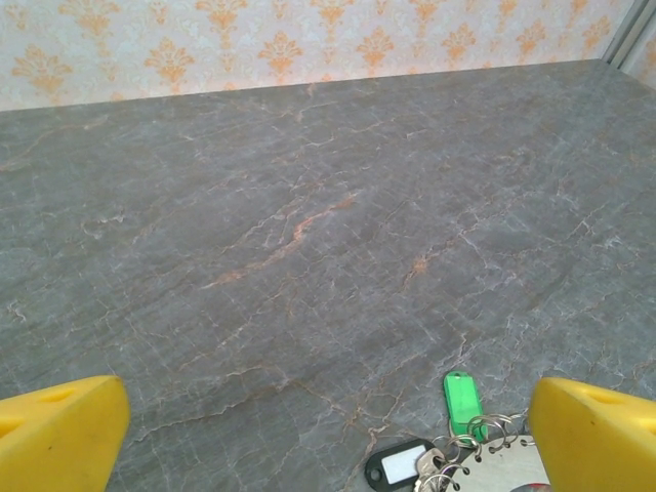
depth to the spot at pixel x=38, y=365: 10.7 inches
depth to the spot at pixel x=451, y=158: 18.6 inches
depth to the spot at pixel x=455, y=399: 10.8 inches
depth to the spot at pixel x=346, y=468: 9.6 inches
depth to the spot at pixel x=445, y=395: 11.0 inches
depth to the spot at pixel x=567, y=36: 26.8 inches
